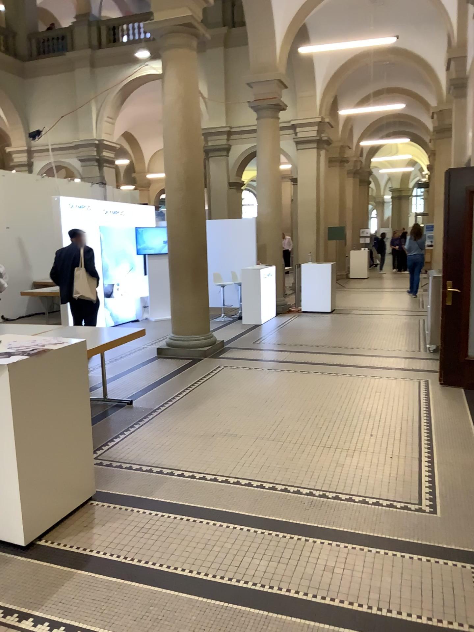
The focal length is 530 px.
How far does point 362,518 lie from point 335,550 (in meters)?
0.37

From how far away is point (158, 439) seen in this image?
13.6 ft

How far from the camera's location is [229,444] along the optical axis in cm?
402

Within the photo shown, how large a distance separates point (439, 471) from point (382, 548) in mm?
1027

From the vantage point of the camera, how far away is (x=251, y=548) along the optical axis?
2680 mm

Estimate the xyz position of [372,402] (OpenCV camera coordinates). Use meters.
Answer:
(1.23, 0.81, 4.80)

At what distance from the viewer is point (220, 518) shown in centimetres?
297

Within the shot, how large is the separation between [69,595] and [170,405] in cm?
260

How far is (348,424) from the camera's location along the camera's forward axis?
14.2ft

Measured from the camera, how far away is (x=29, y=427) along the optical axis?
2686mm

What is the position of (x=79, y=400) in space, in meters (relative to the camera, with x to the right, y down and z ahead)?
(-0.93, 0.50, 3.08)

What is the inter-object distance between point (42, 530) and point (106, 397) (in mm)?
2154

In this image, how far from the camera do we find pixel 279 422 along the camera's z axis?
4.44 m

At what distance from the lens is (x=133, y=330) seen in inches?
191

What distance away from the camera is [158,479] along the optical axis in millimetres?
3467

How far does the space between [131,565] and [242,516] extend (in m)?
0.70

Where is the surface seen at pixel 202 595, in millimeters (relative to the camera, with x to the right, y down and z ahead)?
(-159, 1253, 2346)
